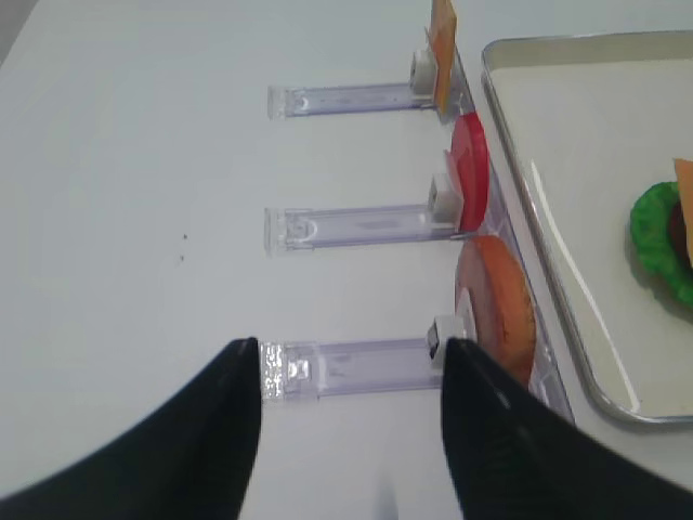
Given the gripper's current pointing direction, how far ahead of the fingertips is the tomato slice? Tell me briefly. About 25.0 centimetres, forward only.
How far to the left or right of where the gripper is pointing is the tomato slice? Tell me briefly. Around 8.3 centimetres to the right.
